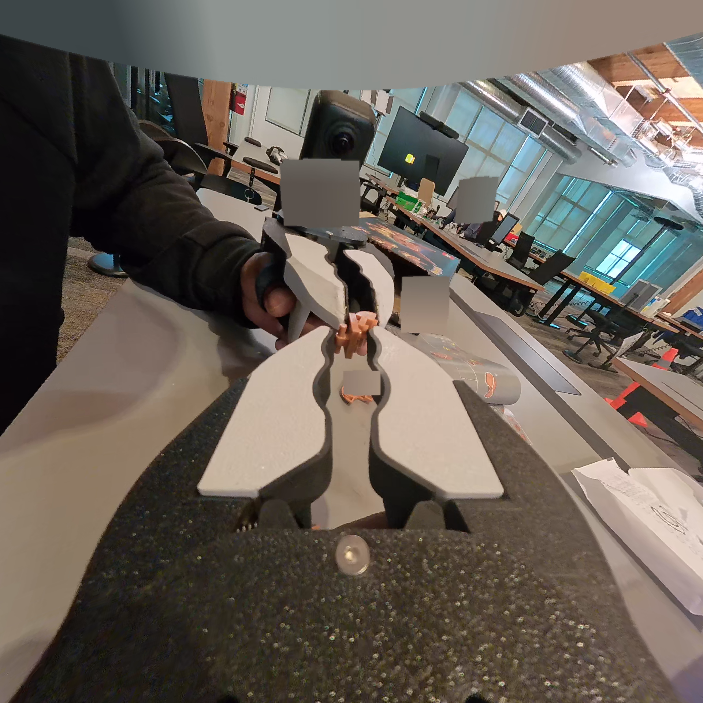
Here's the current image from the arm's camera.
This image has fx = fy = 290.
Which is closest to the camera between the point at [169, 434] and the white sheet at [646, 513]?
the point at [169, 434]
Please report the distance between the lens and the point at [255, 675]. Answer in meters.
0.038 m from the camera.
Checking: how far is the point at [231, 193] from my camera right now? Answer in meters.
I'd say 1.844 m.
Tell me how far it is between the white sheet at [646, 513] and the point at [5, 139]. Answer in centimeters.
Straight line: 56.1 cm.
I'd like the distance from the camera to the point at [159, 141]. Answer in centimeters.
40.1 cm.
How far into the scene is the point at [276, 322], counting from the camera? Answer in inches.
It's roughly 10.2 in from the lens.
